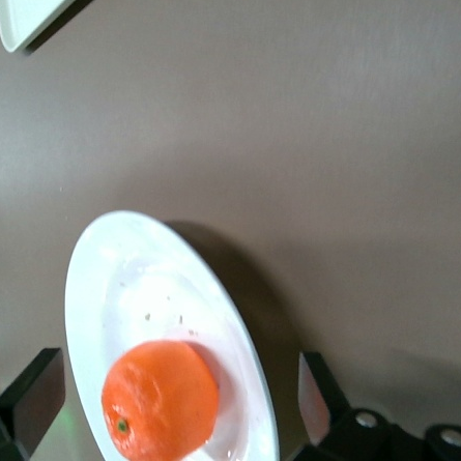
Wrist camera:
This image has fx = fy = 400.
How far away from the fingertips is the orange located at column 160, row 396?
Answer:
Around 7.1 centimeters
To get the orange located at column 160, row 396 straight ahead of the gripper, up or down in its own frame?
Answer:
Down
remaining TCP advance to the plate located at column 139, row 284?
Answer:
Around 14.5 centimeters
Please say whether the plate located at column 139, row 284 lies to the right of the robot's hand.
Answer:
No
